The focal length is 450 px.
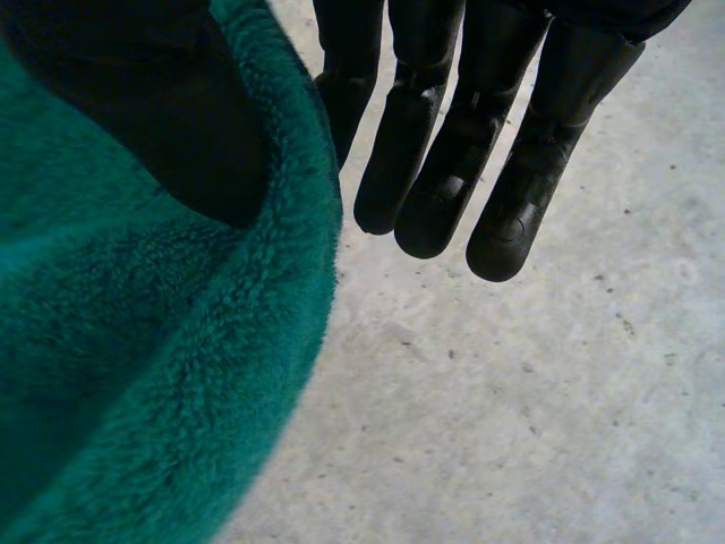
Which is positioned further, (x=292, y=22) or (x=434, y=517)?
(x=292, y=22)

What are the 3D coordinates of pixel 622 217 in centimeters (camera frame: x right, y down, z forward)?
(40.3, -7.8, 67.7)

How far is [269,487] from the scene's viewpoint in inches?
20.66

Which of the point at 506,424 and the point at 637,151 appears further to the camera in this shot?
the point at 637,151

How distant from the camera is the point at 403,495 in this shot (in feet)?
1.77

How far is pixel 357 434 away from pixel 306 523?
4.52 inches

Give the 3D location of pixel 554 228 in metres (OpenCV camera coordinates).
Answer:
(0.291, -0.059, 0.662)

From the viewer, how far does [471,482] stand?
21.74 inches

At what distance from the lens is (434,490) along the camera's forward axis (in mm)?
545

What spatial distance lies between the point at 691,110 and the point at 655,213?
215mm

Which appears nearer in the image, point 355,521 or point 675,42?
point 355,521

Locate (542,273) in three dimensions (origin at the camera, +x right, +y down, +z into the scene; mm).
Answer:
(263, 8, 639)

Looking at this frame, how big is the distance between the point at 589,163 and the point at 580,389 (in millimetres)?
347

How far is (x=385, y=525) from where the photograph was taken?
528 mm

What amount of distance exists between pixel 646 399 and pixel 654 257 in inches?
8.27

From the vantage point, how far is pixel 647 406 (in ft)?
1.97

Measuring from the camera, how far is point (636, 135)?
71.8cm

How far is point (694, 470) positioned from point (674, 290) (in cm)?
24.5

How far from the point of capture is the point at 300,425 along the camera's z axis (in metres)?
0.55

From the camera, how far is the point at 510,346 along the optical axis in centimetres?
60.6

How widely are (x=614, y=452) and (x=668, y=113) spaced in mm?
553
